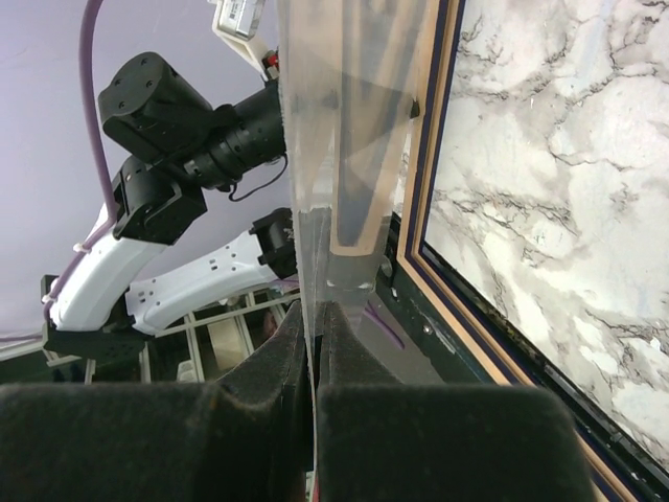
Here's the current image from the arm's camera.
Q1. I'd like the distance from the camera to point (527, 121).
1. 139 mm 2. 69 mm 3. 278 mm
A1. 3. 278 mm

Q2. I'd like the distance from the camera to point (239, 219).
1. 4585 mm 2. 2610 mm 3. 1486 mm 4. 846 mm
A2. 4. 846 mm

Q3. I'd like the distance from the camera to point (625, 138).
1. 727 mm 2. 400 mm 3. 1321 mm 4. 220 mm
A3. 4. 220 mm

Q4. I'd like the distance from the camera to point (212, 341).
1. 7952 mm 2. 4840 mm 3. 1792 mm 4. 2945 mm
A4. 4. 2945 mm

